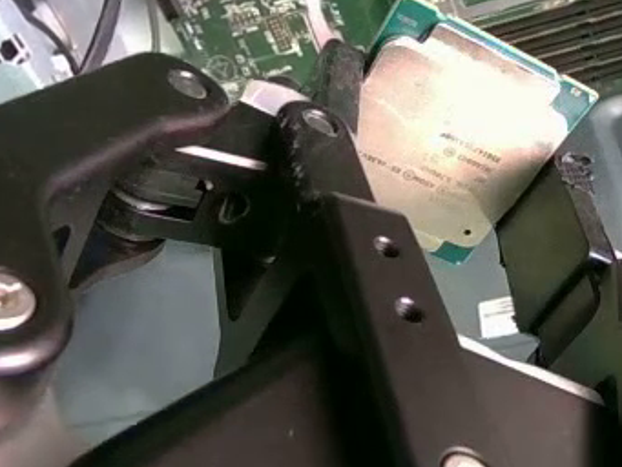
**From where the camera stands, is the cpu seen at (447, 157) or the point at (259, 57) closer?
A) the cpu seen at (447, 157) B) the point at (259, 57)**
A

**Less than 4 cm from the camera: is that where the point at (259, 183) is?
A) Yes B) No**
B

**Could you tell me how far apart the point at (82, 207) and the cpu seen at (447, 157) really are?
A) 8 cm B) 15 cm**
A

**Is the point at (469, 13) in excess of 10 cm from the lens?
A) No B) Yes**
B

